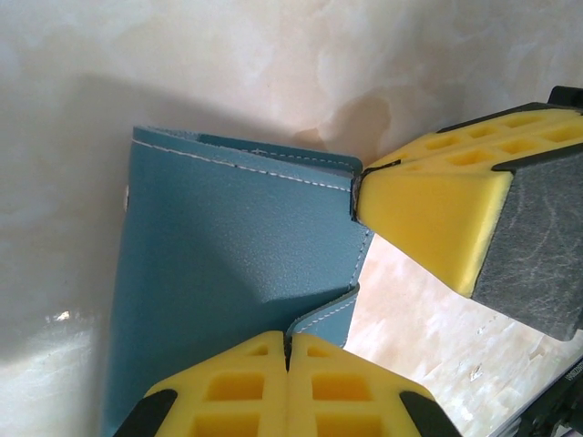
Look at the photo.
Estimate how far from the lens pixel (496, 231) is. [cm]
8.6cm from the camera.

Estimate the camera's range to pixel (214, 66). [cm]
Approximately 8.8cm.

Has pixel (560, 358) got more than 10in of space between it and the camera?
yes

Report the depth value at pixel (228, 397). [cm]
Roughly 7.2cm from the viewpoint.

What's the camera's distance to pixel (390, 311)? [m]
That's 0.165m.

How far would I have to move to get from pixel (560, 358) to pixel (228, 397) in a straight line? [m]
Roughly 0.410m in a straight line.

